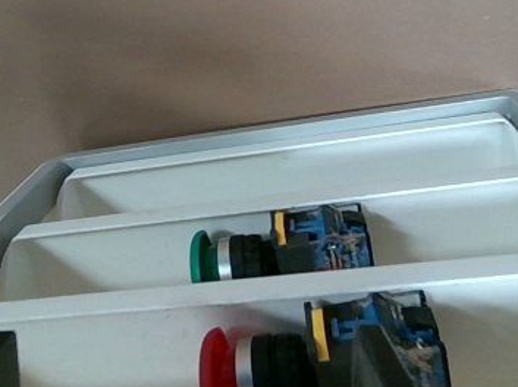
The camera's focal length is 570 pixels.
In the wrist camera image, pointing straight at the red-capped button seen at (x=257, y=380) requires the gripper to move down.
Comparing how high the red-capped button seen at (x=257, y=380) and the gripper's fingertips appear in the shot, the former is lower.
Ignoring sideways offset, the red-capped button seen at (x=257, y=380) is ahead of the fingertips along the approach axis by 9 mm.
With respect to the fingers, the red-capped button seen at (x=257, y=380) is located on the right.
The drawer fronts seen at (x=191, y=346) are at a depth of 198 mm.
